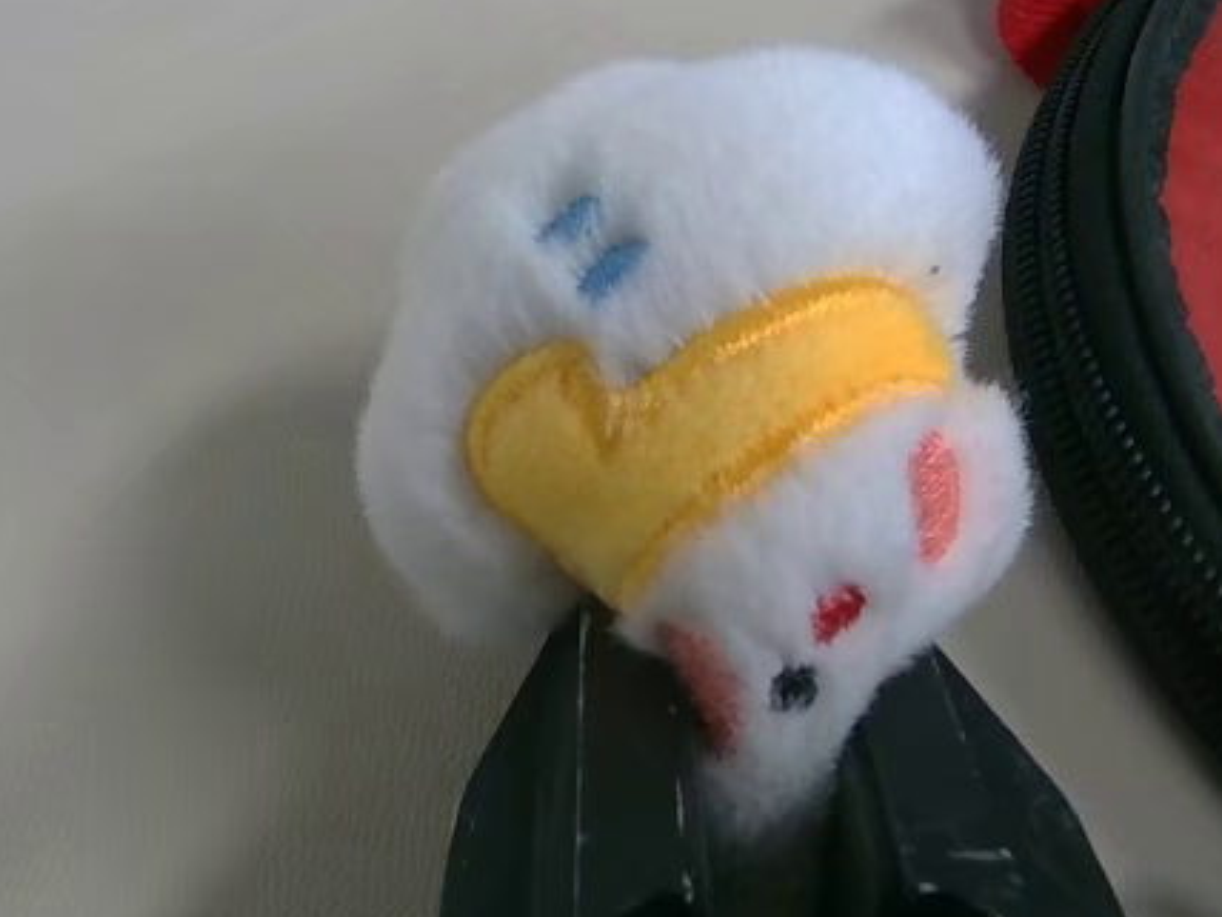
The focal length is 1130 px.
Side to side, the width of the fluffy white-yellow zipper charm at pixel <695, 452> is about 5 centimetres.
